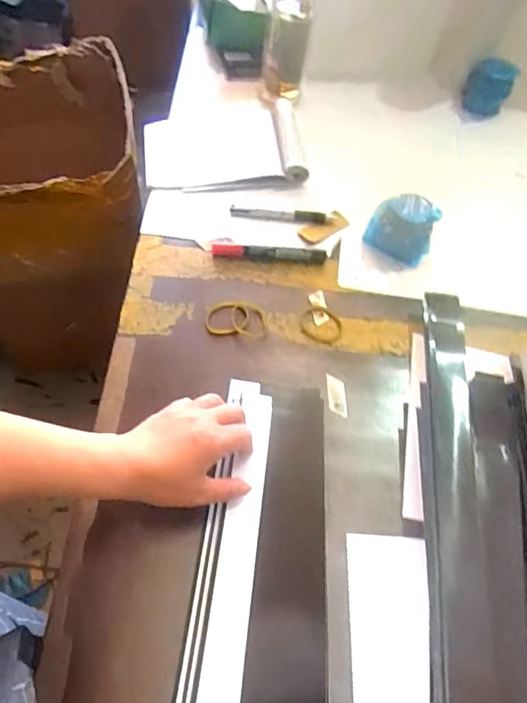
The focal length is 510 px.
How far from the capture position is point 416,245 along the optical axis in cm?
65.2

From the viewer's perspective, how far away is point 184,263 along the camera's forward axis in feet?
2.103

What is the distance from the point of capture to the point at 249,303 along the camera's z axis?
61.5 cm

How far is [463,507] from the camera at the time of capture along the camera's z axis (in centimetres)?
48.8

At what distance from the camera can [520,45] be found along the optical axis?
779mm

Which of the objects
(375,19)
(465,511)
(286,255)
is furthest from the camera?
(375,19)

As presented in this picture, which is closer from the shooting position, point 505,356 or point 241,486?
point 241,486

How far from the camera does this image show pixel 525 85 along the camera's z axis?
80.0 cm

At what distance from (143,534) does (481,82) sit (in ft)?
2.498

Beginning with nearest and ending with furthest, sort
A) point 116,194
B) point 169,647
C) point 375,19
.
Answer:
point 169,647, point 375,19, point 116,194

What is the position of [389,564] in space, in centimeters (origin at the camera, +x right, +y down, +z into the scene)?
(11.5, 19.6, 46.1)

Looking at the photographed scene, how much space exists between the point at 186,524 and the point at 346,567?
0.153 metres

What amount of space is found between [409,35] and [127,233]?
655mm

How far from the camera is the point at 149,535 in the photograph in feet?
1.493

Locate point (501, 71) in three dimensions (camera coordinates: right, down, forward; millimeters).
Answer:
(319, -374, 796)

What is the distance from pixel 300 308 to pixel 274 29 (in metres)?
0.447

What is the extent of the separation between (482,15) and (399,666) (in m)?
0.861

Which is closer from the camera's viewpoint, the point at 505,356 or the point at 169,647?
the point at 169,647

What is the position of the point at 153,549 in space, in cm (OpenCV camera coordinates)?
(-10.2, 18.5, 45.0)

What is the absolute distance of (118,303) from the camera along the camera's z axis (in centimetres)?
62.4

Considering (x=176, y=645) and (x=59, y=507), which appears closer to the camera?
(x=176, y=645)

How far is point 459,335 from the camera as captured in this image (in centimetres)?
58.5

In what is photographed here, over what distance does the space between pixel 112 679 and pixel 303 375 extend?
34.9 centimetres
